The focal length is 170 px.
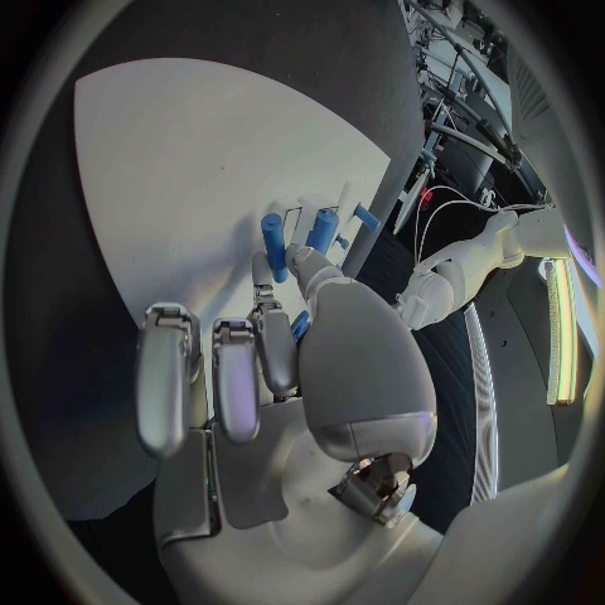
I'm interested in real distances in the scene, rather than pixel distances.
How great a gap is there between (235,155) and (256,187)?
0.025m

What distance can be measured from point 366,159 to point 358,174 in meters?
0.021

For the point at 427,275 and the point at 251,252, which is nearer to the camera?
the point at 251,252

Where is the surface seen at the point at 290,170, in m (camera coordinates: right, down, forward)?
(-0.006, -0.078, 0.112)

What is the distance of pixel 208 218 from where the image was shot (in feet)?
0.279

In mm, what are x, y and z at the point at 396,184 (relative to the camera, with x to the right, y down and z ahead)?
(293, -281, 411)

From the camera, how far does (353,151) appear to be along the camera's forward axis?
156 millimetres

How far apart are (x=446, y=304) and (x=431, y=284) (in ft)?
0.149

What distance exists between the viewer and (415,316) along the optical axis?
0.916 ft

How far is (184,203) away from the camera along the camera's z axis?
68 mm

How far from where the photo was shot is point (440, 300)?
0.259m

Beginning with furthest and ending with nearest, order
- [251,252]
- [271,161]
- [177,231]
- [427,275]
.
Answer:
[427,275], [251,252], [271,161], [177,231]

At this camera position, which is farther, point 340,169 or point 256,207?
point 340,169

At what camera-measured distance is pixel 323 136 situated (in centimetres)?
11.2

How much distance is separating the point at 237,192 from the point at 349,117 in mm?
125

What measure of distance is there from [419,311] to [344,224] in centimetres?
19.3

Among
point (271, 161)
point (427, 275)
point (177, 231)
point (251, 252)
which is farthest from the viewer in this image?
point (427, 275)

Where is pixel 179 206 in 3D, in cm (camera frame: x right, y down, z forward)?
(-5.9, -3.8, 6.7)

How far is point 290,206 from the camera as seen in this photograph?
12.3 centimetres

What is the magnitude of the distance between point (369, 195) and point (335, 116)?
0.647 ft

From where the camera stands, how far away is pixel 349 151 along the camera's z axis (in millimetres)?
151

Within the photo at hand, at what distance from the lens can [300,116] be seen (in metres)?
0.087

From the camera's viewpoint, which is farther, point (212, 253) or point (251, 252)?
point (251, 252)
